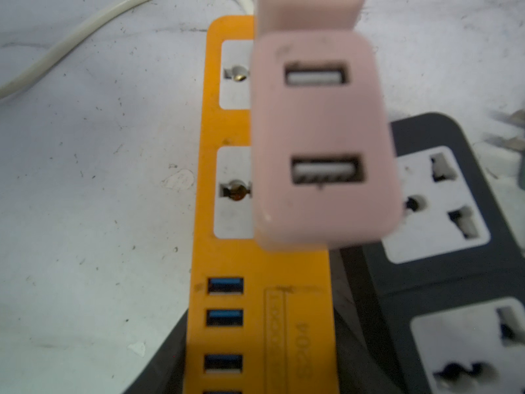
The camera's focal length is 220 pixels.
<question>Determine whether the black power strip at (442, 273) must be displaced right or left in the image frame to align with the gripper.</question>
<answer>left</answer>
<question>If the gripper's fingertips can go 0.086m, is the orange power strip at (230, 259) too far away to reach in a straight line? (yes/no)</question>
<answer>no</answer>
